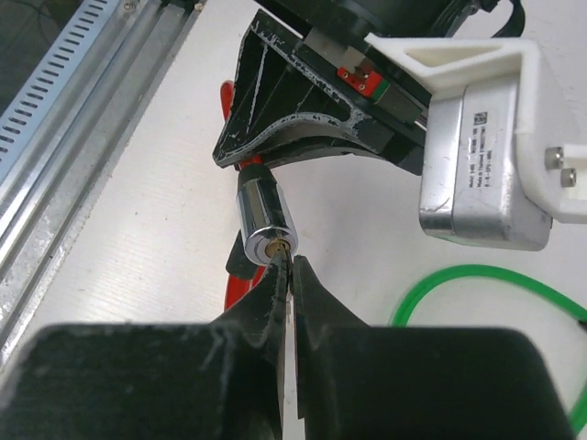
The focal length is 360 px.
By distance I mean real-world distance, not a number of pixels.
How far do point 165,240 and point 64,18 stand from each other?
0.296 metres

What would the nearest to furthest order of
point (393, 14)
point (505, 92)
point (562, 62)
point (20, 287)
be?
point (505, 92) < point (393, 14) < point (20, 287) < point (562, 62)

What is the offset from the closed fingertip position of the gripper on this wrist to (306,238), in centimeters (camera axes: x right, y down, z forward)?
(1.3, -0.1, 20.8)

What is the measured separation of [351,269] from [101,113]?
30.8cm

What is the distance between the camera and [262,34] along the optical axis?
0.542 feet

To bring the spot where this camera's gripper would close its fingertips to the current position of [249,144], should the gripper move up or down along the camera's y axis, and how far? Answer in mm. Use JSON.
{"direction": "up", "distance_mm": 58}

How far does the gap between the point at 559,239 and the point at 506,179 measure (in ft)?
1.289

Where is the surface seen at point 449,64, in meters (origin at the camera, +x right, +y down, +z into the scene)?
(0.039, -0.040, 0.090)

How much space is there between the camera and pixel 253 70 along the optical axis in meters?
0.185

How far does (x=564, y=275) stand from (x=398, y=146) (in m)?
0.347

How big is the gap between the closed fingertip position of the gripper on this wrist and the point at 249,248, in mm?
23

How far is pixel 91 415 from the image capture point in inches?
1.17

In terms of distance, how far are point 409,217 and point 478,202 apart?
0.989ft

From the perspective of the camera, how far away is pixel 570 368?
1.145 ft

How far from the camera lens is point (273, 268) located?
0.126 metres

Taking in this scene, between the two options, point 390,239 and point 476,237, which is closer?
point 476,237

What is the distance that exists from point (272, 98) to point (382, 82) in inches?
2.94

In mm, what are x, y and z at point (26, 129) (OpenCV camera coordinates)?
(-273, -94, 358)

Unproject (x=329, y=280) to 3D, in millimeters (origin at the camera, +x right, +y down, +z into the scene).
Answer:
(34, 56, 347)

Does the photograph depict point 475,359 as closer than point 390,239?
Yes

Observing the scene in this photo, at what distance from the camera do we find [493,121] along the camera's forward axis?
0.278 feet

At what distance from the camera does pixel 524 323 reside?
0.357 meters

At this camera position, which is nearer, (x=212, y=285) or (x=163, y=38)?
(x=212, y=285)

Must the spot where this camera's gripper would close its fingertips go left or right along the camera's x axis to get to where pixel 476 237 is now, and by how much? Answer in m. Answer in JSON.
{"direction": "right", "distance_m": 0.048}

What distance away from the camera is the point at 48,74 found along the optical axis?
37.9cm

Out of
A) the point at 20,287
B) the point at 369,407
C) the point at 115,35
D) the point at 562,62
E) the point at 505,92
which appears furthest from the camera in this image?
the point at 562,62

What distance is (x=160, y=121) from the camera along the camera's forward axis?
0.376m
